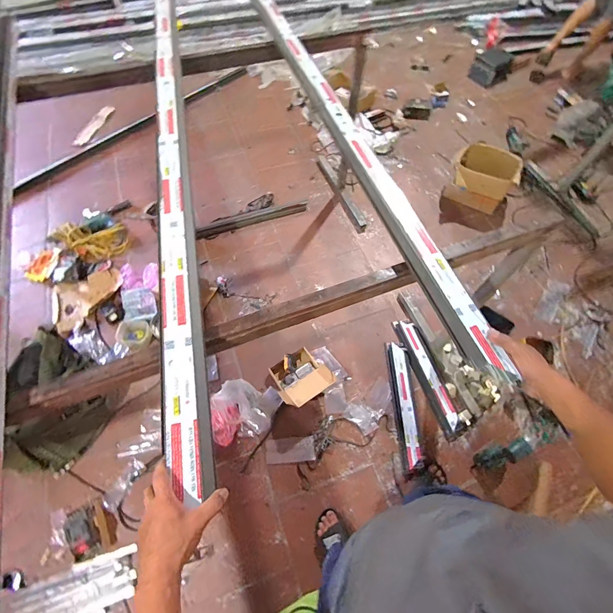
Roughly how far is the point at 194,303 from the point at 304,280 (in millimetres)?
1056

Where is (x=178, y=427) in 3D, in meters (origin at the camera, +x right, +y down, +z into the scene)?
(-0.212, 0.201, 0.563)

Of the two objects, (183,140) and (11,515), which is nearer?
(183,140)

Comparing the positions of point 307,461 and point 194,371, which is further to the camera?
point 307,461

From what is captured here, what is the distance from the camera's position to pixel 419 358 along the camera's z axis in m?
1.533

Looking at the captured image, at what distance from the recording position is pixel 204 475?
53.4cm

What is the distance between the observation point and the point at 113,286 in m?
1.728

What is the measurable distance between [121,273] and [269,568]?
1.461m

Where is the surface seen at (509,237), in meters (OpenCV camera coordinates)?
(0.484, -0.164, 0.809)

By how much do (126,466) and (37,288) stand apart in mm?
1100

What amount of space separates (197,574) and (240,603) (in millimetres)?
169

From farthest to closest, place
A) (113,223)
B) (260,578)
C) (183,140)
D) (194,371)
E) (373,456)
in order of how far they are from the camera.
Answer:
(113,223)
(373,456)
(260,578)
(183,140)
(194,371)

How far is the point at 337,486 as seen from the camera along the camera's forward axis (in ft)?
4.239

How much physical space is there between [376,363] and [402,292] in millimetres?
388

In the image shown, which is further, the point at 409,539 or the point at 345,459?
the point at 345,459

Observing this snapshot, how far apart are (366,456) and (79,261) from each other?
1668 mm

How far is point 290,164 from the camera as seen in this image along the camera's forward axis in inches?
87.02

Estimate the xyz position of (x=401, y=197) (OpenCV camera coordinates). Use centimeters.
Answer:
(23.1, -26.4, 82.0)

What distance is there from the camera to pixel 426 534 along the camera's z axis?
37.3 centimetres

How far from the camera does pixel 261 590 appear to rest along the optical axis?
1.131 metres

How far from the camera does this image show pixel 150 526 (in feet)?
1.531

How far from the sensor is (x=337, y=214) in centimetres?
198.9

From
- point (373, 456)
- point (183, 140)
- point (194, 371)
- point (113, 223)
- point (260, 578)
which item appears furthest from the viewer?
point (113, 223)
